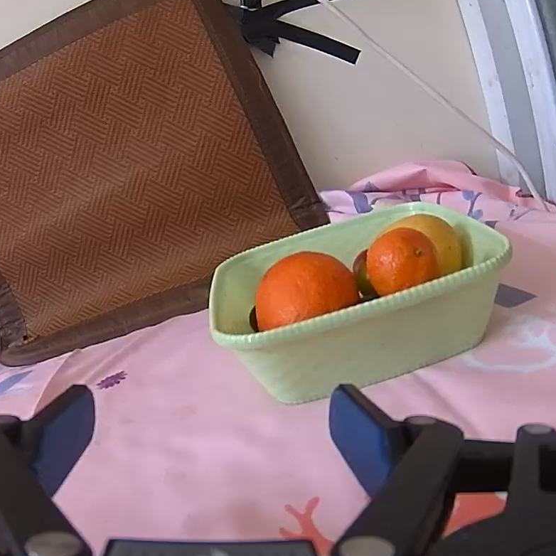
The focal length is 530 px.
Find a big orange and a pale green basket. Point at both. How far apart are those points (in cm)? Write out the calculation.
Big orange: pixel (301, 286), depth ≈ 27.4 cm
Pale green basket: pixel (397, 334), depth ≈ 25.0 cm
Offset in the image plane ≈ 5.1 cm
Depth offset = 27.4 - 25.0 = 2.4 cm
Total distance = √(offset in the image plane² + depth offset²) = √(5.1² + 2.4²) = 5.6 cm
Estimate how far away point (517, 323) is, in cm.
26.6
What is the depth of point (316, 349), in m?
0.253
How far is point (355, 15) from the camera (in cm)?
51.9
